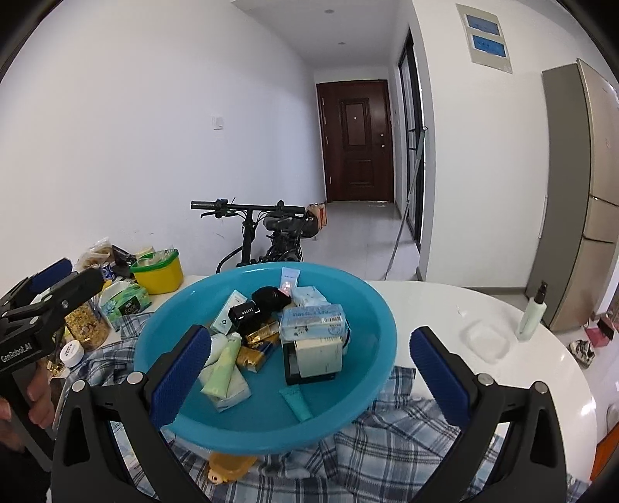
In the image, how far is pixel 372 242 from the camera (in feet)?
8.056

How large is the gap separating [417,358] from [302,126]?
302.1 cm

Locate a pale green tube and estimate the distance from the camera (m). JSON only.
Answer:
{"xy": [224, 360], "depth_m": 0.282}

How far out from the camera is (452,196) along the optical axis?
1.216 metres

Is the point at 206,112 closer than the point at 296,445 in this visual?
No

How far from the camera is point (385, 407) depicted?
0.230 m

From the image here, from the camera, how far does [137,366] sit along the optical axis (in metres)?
0.195

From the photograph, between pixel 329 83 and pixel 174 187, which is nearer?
pixel 174 187

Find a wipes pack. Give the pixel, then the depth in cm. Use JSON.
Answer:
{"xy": [313, 321], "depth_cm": 25.3}

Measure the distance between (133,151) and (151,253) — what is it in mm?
482

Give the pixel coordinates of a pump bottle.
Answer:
(534, 313)

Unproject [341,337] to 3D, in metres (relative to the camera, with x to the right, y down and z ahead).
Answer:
(0.037, 0.088, 0.259)

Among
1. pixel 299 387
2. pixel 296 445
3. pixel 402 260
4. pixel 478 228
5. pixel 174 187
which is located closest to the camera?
pixel 296 445

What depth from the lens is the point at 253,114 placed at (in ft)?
4.978

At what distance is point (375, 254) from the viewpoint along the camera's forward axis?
217.8cm

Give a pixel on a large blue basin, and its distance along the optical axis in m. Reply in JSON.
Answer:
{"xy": [389, 348], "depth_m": 0.215}

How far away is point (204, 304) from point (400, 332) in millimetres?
322

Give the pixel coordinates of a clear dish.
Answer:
[484,343]

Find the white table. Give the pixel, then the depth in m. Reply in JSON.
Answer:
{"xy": [445, 310], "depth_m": 0.383}

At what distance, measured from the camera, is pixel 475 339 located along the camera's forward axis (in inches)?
11.98

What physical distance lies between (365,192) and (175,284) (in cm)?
385.2

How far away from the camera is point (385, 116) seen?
3.193 meters

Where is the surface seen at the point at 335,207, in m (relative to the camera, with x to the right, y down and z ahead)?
(0.431, -0.838, 3.796)
